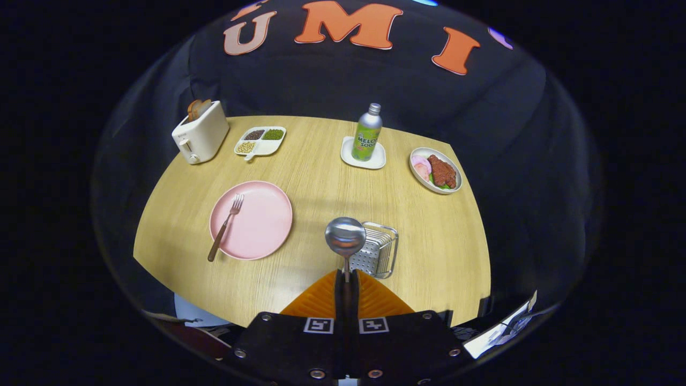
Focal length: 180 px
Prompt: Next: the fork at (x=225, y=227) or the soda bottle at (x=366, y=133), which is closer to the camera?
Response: It's the fork.

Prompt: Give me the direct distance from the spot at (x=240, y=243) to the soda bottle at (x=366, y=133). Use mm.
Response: Around 406 millimeters, point to point.

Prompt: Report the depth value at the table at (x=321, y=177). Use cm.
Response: Somewhere near 44.3 centimeters.

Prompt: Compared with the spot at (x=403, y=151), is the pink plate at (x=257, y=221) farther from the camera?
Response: No.

